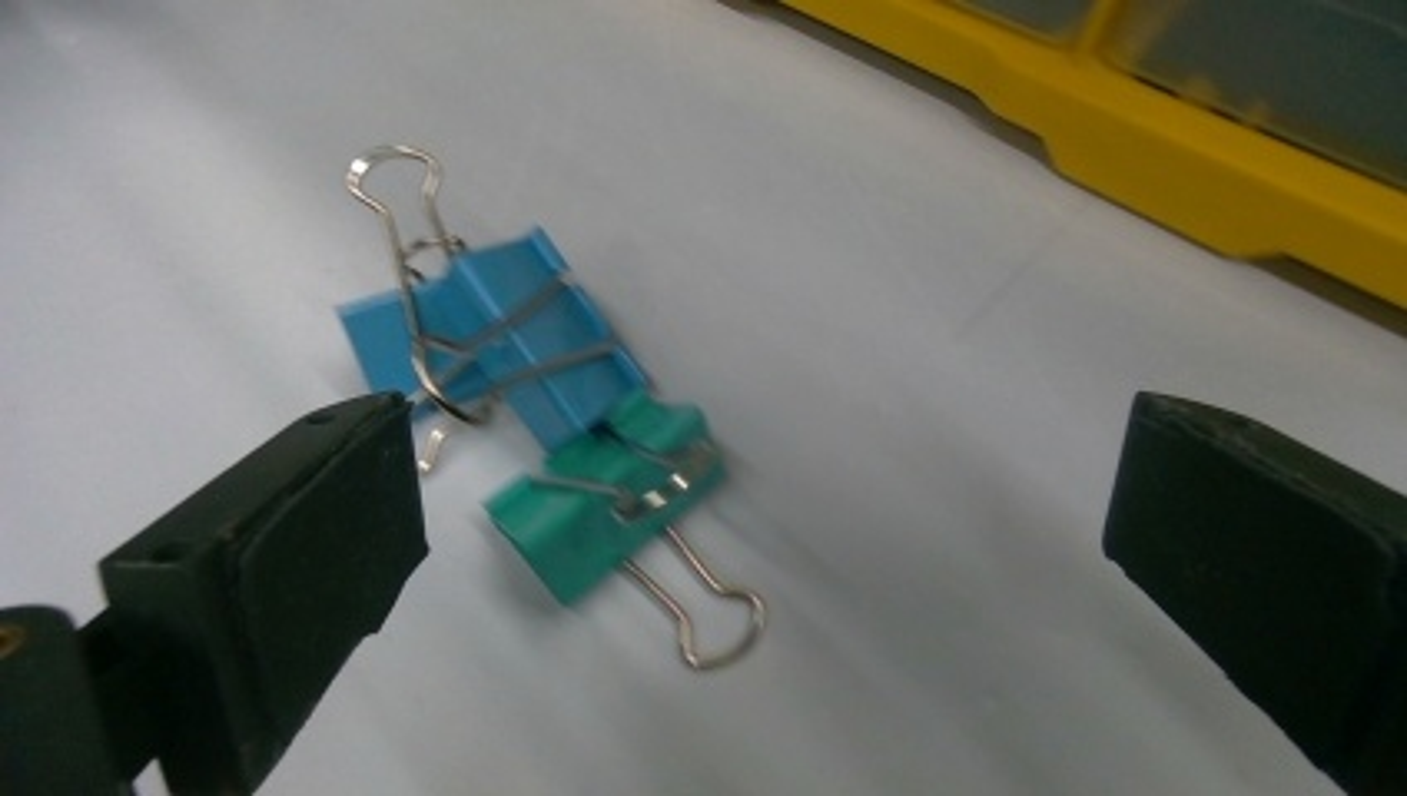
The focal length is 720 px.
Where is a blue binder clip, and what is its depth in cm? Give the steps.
Location: (486, 333)
Edge pixels: (365, 370), (549, 239)
Span in the image = √((549 - 365)² + (370 - 239)²) = 226 px
Actual span ≈ 4.8 cm
Distance from the camera = focal length × actual span / span in the image = 720 × 4.8 / 226 = 15.3 cm
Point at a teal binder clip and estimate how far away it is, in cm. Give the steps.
Location: (632, 472)
Edge pixels: (577, 439), (736, 655)
Span in the image = √((736 - 577)² + (655 - 439)²) = 268 px
Actual span ≈ 5.3 cm
Distance from the camera = focal length × actual span / span in the image = 720 × 5.3 / 268 = 14.2 cm
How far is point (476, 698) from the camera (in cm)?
13.1
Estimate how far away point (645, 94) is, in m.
0.225
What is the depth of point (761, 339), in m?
0.174
